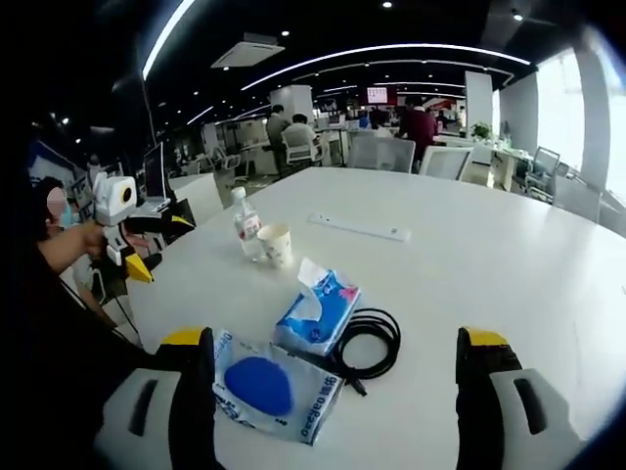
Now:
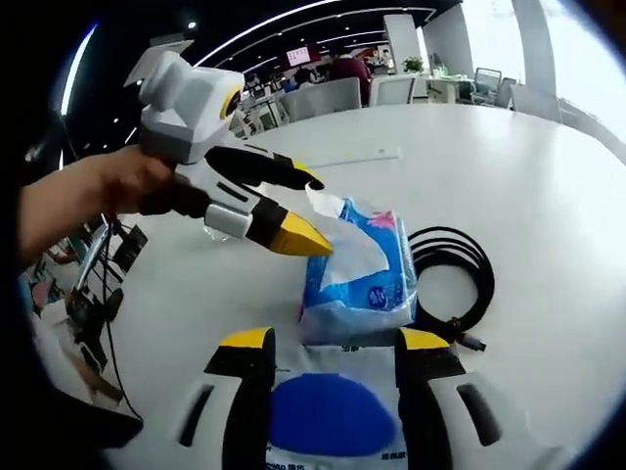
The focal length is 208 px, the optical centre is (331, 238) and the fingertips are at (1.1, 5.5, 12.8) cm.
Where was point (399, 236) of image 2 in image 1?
[350, 306]
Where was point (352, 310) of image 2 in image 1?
[295, 334]
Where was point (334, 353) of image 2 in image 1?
[282, 353]
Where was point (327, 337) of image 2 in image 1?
[281, 343]
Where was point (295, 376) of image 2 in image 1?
[257, 356]
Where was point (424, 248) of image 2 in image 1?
[367, 320]
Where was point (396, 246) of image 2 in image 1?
[341, 312]
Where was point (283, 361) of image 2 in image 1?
[255, 346]
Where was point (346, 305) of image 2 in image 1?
[294, 331]
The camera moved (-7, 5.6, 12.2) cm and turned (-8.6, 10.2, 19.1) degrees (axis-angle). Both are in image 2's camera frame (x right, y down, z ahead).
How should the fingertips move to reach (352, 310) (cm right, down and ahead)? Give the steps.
Match in image 1: (295, 334)
Lens distortion: small
With the camera's turn undone = (295, 334) rotated by (8.6, -10.2, -19.1) degrees = (287, 313)
Parallax in x = 287 - 352 = -65 px
Pixels from centre = 287 - 331 = -44 px
Depth = (focal length * move right - pixels from centre * move ahead) / parallax = (208 * (-7) - (-44) * 12.2) / (-65) = (-1456 - (-536.8)) / (-65) = -919.2 / (-65) = 14.1 cm
Right of the camera ≈ 1.5 cm
Down from the camera ≈ 5.1 cm
From the fingertips = (right, down, depth) - fingertips = (1.5, 5.1, 14.1) - (1.1, 5.5, 12.8) = (0.4, -0.4, 1.3) cm
Would the fingertips close on that exact spot? maybe
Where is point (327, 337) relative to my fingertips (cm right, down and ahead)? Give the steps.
Match in image 1: (281, 343)
Lens distortion: large, but it has little effect on this depth
With the camera's turn undone = (281, 343) rotated by (8.6, -10.2, -19.1) degrees = (277, 326)
Parallax in x = 277 - 327 = -50 px
Pixels from centre = 277 - 331 = -54 px
Depth = (focal length * move right - pixels from centre * move ahead) / parallax = (208 * (-7) - (-54) * 12.2) / (-50) = (-1456 - (-658.8)) / (-50) = -797.2 / (-50) = 15.9 cm
Right of the camera ≈ -0.4 cm
Down from the camera ≈ 8.1 cm
From the fingertips = (right, down, depth) - fingertips = (-0.4, 8.1, 15.9) - (1.1, 5.5, 12.8) = (-1.5, 2.6, 3.1) cm
Would the fingertips close on that exact spot? no
